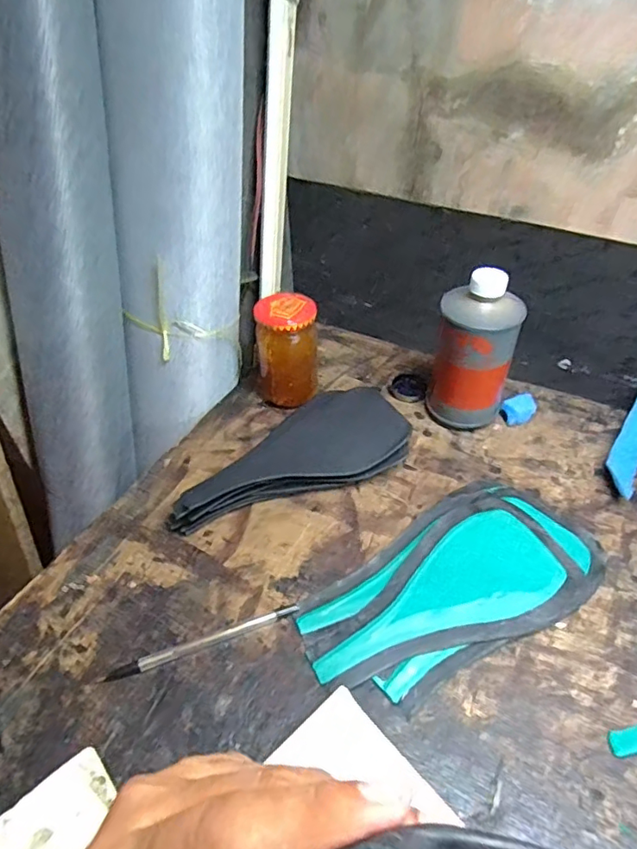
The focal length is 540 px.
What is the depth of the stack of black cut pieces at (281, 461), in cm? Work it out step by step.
Opposite edges: (174, 503), (412, 432)
Physical size ≈ 22.8 cm
Size in the image = √((412 - 174)² + (503 - 432)²) = 248 px
Depth = focal length · physical size / size in the image = 540 · 22.8 / 248 = 49.6 cm
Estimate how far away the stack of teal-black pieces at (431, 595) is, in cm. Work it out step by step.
Opposite edges: (318, 683), (581, 530)
Physical size ≈ 23.4 cm
Size in the image = √((581 - 318)² + (683 - 530)²) = 304 px
Depth = focal length · physical size / size in the image = 540 · 23.4 / 304 = 41.6 cm
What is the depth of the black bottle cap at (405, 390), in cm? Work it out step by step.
Opposite edges: (387, 388), (427, 388)
Physical size ≈ 4.3 cm
Size in the image = 427 - 387 = 40 px
Depth = focal length · physical size / size in the image = 540 · 4.3 / 40 = 58.0 cm
